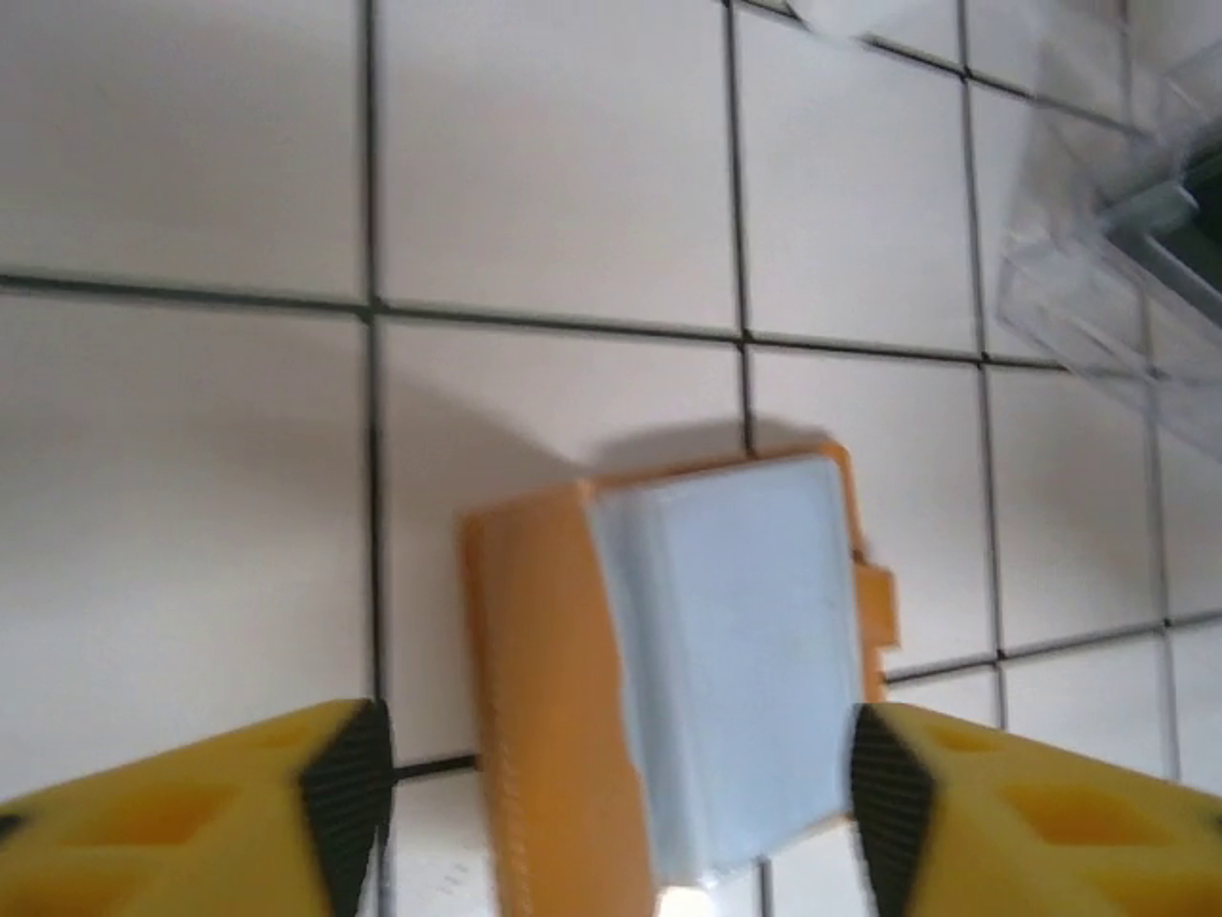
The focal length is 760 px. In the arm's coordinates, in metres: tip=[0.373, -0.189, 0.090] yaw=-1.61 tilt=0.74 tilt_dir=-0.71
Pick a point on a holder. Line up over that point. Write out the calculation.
Holder: at (545, 726)
Where the gripper would land: (432, 649)
Gap right in the picture ~ 0.020 m
Gap up in the picture ~ -0.015 m
Picture right, in the arm's axes = (cos(yaw), sin(yaw)) = (cos(-1.61), sin(-1.61)) = (-0.039, -0.999)
Picture up, in the arm's axes = (-sin(yaw), cos(yaw)) = (0.999, -0.039)
Move = gap right * picture right + gap up * picture up = 0.020 * (-0.039, -0.999) + (-0.015) * (0.999, -0.039) = (-0.016, -0.019) m
New position = tip + move = (0.373, -0.189) + (-0.016, -0.019) = (0.357, -0.208) m
Length of the move = sqrt((-0.016)**2 + (-0.019)**2) = 0.025 m
Already lined up (within 0.02 m)? 0.025 >= 0.02, so no
